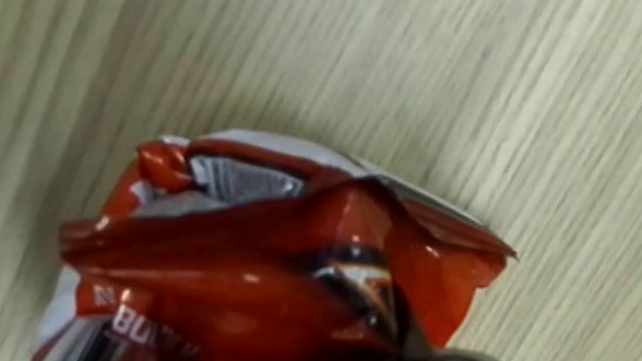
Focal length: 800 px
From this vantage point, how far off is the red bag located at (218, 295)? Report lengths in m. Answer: 0.134
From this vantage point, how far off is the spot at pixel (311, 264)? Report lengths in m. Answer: 0.137
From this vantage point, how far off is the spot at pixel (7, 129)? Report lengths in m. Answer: 0.181
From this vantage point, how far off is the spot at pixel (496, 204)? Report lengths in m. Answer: 0.213
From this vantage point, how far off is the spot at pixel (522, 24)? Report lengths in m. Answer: 0.200
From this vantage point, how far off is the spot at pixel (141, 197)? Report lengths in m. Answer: 0.154
